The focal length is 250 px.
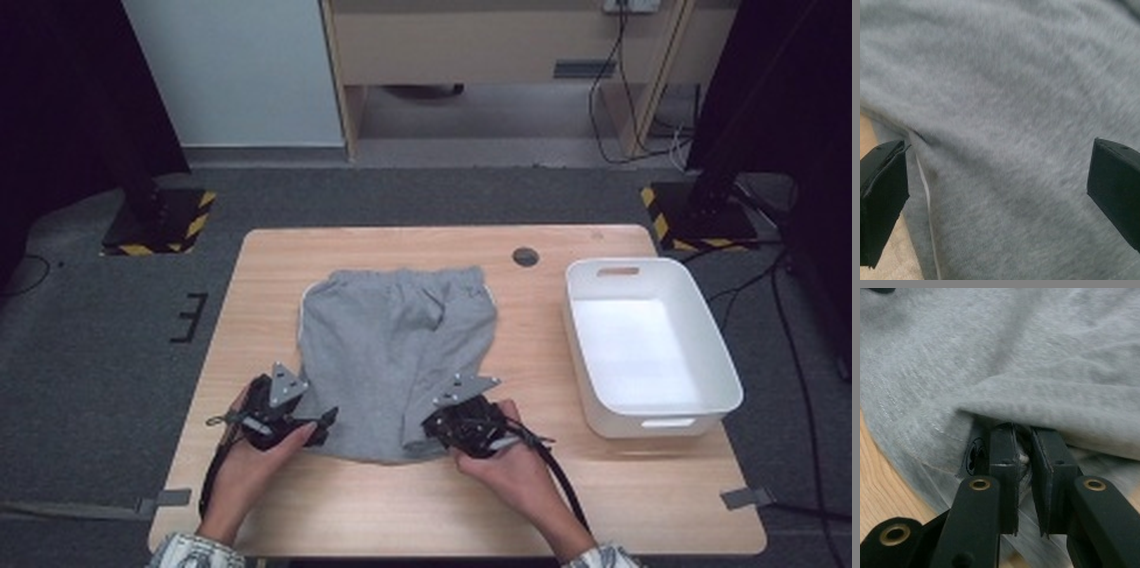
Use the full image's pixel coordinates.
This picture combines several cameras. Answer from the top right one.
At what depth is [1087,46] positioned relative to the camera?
0.461 ft

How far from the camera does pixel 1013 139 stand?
0.132 meters

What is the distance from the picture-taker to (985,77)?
0.469ft

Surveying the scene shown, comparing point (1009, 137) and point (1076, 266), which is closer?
point (1076, 266)

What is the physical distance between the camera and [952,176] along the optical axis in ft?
0.405

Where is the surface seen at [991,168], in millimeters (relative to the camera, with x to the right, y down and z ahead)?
(-5, 14, 124)

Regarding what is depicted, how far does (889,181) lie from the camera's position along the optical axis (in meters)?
0.078

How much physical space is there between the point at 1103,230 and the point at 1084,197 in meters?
0.017

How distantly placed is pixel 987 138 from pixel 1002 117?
0.015 meters

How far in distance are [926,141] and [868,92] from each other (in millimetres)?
51

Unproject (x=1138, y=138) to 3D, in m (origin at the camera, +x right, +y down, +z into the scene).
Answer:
(0.064, -0.001, 0.126)

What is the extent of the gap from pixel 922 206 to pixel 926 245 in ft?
0.059

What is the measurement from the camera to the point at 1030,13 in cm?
15.2

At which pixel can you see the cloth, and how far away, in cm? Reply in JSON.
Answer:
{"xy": [1027, 117], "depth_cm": 13.7}

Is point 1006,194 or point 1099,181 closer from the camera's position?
point 1099,181

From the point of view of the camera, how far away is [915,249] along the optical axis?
0.378 ft

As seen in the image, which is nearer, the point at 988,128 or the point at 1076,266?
the point at 1076,266

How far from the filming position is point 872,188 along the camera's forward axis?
0.066 m
